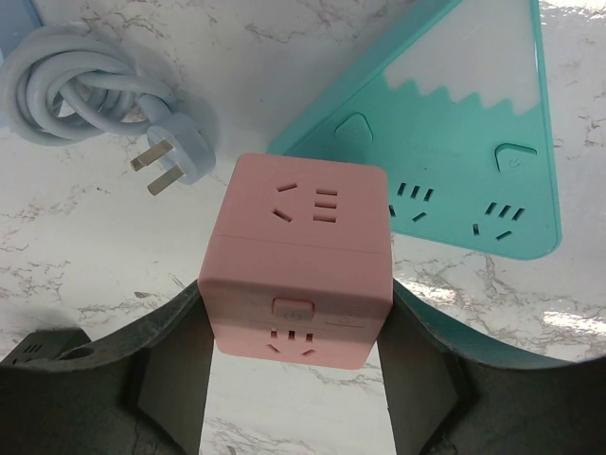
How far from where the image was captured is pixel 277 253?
0.365ft

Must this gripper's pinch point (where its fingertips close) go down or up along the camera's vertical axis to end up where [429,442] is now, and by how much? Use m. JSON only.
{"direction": "down", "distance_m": 0.027}

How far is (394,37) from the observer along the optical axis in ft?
0.463

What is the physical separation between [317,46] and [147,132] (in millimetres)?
97

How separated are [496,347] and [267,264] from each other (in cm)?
6.1

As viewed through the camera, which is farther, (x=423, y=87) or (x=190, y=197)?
(x=190, y=197)

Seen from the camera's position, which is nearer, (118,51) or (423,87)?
(423,87)

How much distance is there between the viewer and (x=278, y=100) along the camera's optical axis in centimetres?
19.3

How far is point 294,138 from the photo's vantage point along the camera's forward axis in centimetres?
16.6

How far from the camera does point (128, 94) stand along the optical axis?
19.5 cm

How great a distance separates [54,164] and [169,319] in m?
0.201

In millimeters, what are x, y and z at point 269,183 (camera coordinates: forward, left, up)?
(129, 11, 16)

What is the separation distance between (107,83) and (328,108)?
108mm

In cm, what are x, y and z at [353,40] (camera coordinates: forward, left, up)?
(17.2, -2.4, 8.8)

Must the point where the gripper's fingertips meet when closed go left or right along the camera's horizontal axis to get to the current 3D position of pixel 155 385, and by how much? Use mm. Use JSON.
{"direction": "left", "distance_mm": 30}

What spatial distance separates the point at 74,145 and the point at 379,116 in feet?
0.624

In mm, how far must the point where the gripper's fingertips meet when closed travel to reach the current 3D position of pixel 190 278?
150

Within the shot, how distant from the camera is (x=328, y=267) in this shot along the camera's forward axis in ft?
0.357

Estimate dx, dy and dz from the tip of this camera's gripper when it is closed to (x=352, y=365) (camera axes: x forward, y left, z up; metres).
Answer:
(-0.009, -0.021, -0.031)

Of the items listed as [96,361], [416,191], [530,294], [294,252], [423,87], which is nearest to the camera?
[96,361]

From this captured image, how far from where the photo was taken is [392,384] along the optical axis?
0.374 ft

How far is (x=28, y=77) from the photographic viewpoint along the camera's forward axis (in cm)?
15.8

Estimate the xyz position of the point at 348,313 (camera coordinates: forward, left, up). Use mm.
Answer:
(112, -14, -26)

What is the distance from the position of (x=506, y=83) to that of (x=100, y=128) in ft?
0.607

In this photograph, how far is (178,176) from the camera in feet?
0.651

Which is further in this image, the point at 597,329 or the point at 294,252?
the point at 597,329

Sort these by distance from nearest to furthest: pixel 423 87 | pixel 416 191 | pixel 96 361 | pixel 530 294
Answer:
pixel 96 361
pixel 423 87
pixel 416 191
pixel 530 294
